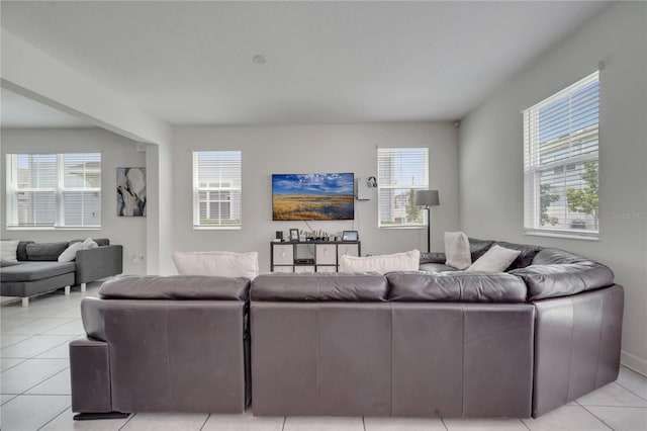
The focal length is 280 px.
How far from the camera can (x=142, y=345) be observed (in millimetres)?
1498

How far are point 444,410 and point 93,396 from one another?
1.89 meters

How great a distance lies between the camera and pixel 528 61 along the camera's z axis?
3.01m

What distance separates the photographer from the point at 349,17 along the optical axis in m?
2.33

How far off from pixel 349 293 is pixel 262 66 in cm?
271

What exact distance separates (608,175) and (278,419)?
9.76 feet

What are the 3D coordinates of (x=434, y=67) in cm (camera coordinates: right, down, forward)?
(122, -164, 312)

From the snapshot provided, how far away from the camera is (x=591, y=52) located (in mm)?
2381

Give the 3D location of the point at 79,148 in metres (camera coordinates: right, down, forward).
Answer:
(-4.53, -1.25, 5.23)

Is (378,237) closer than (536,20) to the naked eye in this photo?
No

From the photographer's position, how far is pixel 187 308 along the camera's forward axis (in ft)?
4.89

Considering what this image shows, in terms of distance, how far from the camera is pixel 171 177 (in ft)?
16.9

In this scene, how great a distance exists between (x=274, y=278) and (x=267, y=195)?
3758mm

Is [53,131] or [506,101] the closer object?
[506,101]

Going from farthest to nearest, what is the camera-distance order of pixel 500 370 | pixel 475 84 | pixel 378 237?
pixel 378 237 > pixel 475 84 > pixel 500 370

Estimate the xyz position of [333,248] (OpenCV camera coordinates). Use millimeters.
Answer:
(160, 549, 4711)

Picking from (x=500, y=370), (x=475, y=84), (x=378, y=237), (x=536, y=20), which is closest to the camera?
(x=500, y=370)

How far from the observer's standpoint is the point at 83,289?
4.39 metres

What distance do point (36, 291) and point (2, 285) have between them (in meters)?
0.37

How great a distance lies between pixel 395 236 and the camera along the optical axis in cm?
509

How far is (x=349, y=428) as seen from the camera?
4.94 ft

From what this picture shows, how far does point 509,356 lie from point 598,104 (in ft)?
7.46

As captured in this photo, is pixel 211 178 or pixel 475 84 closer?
pixel 475 84
